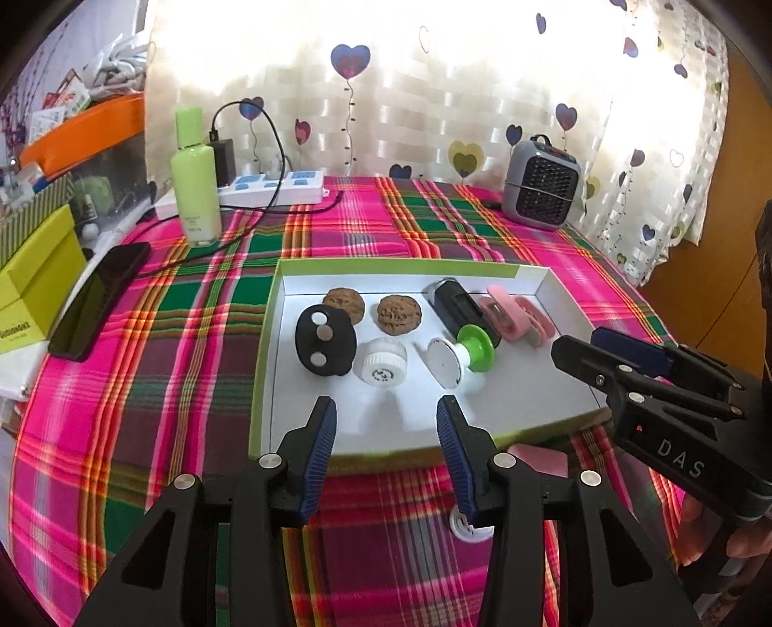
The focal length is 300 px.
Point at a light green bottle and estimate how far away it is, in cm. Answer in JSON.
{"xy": [194, 179], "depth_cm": 22.0}
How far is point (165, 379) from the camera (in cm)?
16.4
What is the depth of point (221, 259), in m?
0.261
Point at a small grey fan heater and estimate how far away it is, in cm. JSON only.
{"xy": [543, 175], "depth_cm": 33.9}
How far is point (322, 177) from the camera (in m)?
0.367
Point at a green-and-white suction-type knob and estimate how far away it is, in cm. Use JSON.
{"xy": [448, 360], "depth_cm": 17.2}
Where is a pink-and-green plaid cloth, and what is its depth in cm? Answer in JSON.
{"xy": [157, 405], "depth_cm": 14.9}
